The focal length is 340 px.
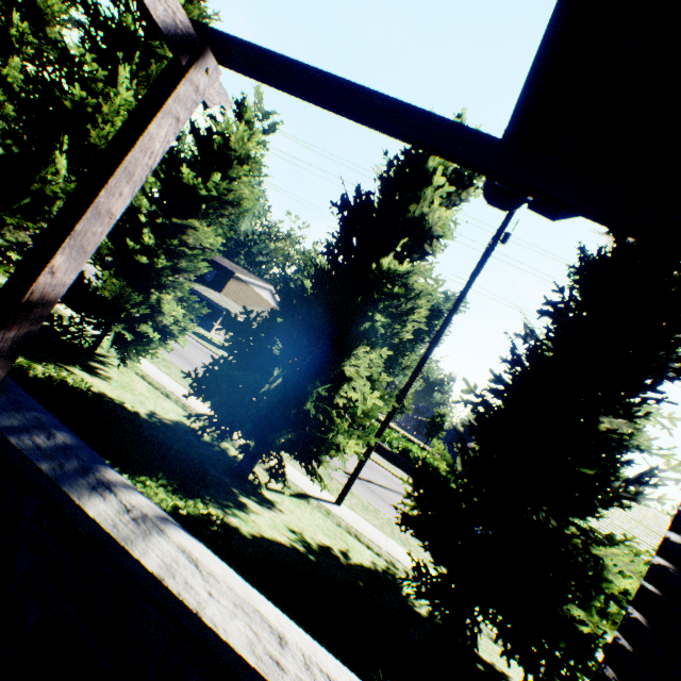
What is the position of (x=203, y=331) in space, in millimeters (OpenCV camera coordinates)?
(-13063, -864, 32531)

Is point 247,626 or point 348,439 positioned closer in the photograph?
point 247,626

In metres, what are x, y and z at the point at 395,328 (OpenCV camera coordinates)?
(1.25, -0.28, 7.74)

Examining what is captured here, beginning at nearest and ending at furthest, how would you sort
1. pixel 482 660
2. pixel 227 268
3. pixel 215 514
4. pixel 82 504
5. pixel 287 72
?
1. pixel 82 504
2. pixel 287 72
3. pixel 215 514
4. pixel 482 660
5. pixel 227 268

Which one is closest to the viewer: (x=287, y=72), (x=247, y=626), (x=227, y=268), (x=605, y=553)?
(x=247, y=626)

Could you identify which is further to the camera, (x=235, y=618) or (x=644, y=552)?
(x=644, y=552)

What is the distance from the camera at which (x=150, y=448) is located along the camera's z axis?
260 inches

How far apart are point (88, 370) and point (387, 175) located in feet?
29.8

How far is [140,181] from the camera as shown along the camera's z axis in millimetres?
1912

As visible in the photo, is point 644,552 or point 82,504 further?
point 644,552

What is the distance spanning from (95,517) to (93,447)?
466 centimetres

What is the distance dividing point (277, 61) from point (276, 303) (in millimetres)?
52670

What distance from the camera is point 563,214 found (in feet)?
5.93

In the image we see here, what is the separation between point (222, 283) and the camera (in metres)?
40.2

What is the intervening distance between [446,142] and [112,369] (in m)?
11.2

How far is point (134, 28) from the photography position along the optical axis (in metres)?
10.4

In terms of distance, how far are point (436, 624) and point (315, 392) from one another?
18.3 ft

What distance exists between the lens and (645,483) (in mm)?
6156

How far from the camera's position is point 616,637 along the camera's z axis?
139 centimetres

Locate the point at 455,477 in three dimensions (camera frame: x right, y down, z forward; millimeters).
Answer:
(2885, 3416, 8508)

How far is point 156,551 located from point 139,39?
575 inches

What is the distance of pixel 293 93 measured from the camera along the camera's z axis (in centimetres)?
180

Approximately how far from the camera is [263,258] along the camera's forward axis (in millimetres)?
62312
